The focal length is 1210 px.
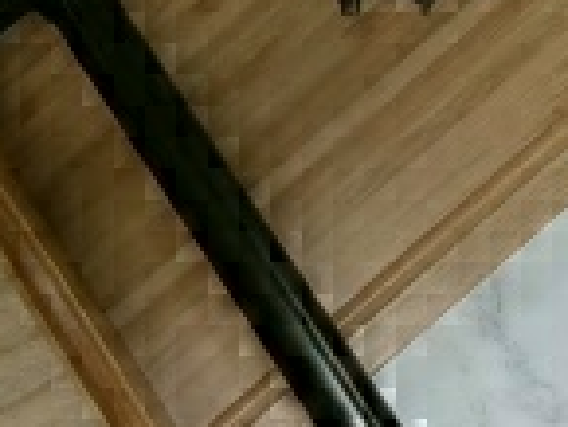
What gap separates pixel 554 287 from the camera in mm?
435

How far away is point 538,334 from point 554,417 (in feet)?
0.093

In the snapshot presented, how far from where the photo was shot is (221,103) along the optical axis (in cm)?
43.6

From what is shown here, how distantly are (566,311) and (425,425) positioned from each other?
6.3 centimetres

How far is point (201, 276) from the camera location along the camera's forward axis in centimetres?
42.5

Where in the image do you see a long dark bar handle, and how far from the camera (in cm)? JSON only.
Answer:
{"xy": [229, 264], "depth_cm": 36.2}

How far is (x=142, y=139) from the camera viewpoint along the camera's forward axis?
0.367 meters

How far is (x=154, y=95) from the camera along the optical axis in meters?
0.368

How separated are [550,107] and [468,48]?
0.035 meters

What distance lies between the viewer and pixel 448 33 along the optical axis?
0.442 metres

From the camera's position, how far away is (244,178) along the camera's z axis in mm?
432

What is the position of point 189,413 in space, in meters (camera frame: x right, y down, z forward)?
(-0.033, 0.070, 0.420)

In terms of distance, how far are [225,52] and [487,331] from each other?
136 millimetres

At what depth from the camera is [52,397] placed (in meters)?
0.414

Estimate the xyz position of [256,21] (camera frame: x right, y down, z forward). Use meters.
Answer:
(-0.010, -0.070, 0.441)
